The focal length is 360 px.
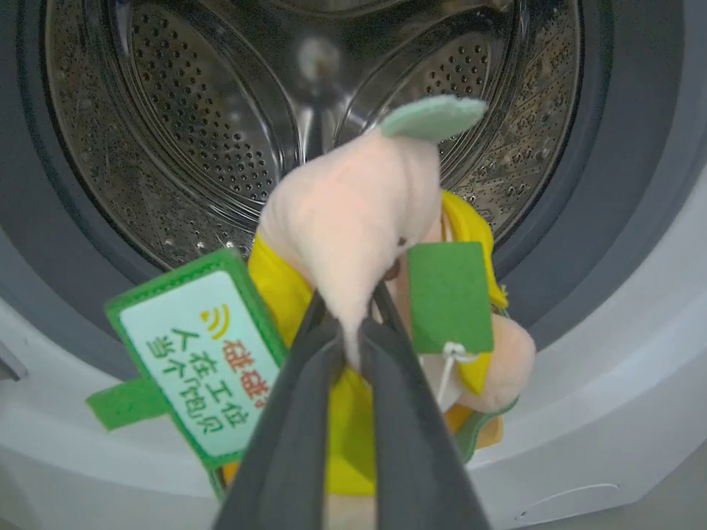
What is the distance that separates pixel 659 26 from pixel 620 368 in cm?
21.1

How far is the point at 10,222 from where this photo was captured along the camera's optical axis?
0.516 feet

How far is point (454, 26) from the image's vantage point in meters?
0.442

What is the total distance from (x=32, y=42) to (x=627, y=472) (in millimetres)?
540

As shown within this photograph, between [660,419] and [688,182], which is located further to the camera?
[660,419]

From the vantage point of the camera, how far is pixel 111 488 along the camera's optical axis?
0.254 metres

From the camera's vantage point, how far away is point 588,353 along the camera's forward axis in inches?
9.29

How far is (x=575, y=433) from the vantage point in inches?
10.17

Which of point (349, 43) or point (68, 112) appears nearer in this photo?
point (68, 112)

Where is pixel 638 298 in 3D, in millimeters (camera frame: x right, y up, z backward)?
(170, -20, -208)

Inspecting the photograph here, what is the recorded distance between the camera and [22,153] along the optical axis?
0.166 metres

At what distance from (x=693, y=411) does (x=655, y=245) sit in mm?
181

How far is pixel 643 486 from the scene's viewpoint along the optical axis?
365 millimetres

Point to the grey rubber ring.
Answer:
(2, 184)

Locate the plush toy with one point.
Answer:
(362, 235)

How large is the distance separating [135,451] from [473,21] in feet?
1.864

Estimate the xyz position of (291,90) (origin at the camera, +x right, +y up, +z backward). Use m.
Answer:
(-0.084, 0.232, -0.473)

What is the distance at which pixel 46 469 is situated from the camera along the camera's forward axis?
231mm

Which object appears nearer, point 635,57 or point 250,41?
point 635,57

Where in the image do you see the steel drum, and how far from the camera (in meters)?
[244, 132], 0.508 meters
